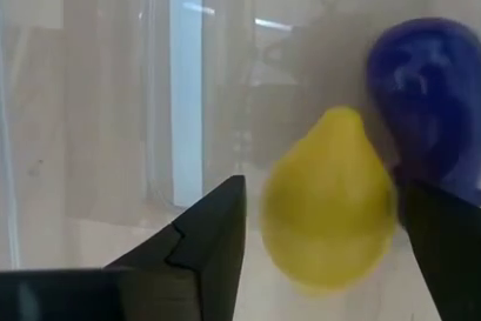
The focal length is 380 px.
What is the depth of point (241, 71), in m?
0.142
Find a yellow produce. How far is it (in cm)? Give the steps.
Pixel: (327, 202)
Endpoints: (277, 265), (379, 158)
Span in pixels = √((379 − 277)² + (265 − 158)²) = 148 px
True span ≈ 4.6 cm
Distance = focal length × true span / span in pixels = 380 × 4.6 / 148 = 11.8 cm
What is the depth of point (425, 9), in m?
0.133
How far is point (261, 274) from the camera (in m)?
0.159
